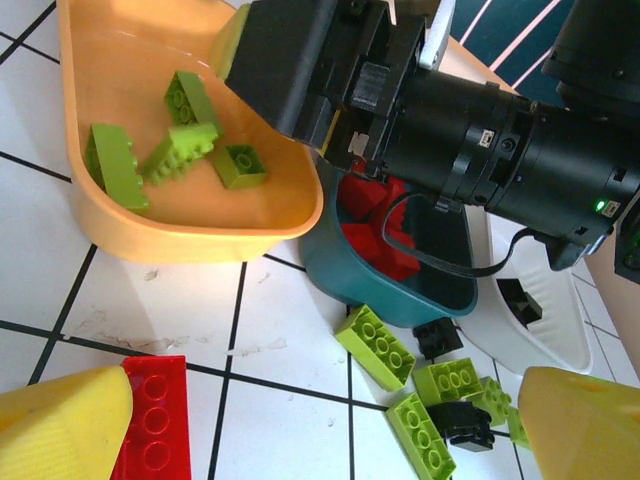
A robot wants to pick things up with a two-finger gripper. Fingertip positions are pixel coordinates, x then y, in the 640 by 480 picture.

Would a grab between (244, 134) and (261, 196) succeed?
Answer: No

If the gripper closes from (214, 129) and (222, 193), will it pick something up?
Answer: No

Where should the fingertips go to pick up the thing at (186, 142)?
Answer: [[142, 144], [208, 175]]

